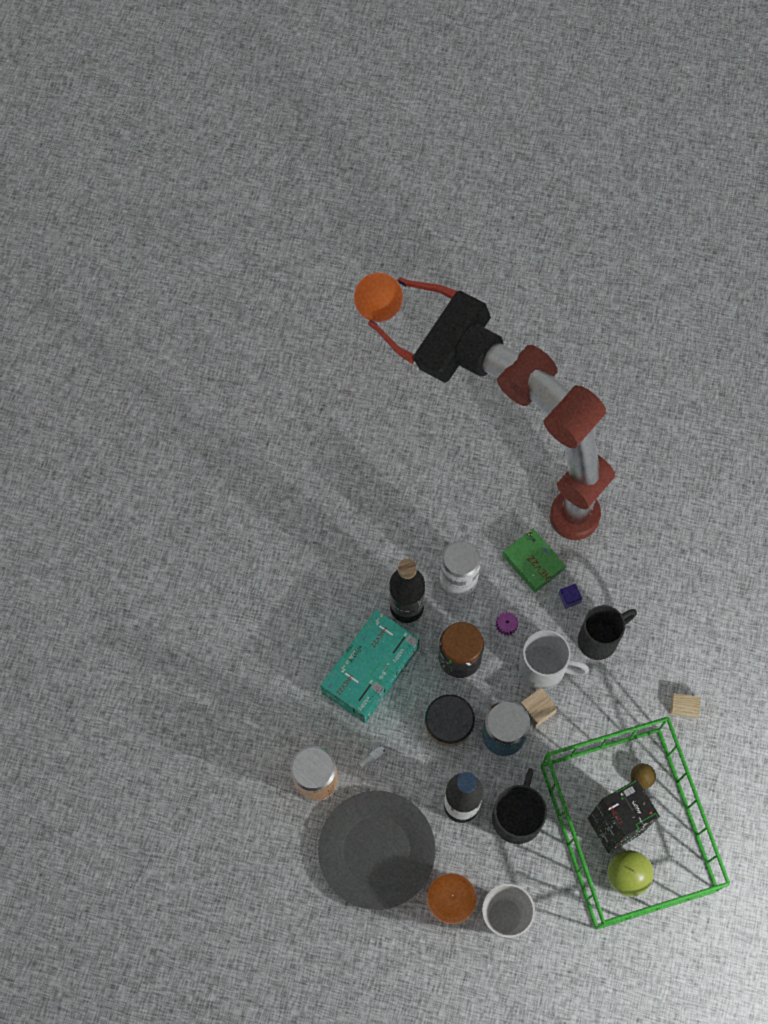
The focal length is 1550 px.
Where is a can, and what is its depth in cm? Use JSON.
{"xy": [460, 568], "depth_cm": 262.2}
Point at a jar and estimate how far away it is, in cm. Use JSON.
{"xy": [460, 650], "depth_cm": 258.7}
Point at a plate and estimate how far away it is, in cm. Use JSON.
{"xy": [376, 850], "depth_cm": 258.2}
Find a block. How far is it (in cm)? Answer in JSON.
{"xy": [685, 705], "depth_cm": 263.5}
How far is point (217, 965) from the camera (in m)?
2.526
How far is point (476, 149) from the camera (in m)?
3.039
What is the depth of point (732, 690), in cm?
267.0
